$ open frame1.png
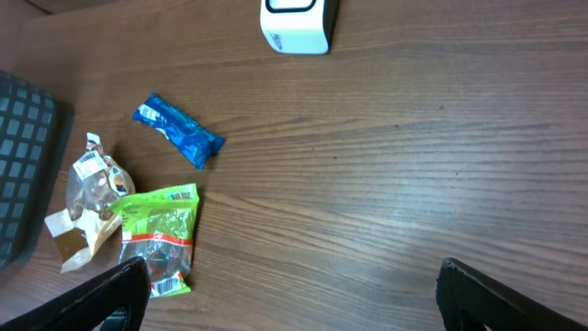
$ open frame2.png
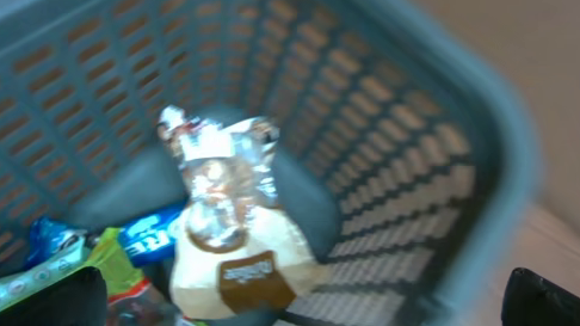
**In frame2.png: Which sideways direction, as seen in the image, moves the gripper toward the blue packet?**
Left

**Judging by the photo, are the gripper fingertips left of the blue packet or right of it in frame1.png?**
Right

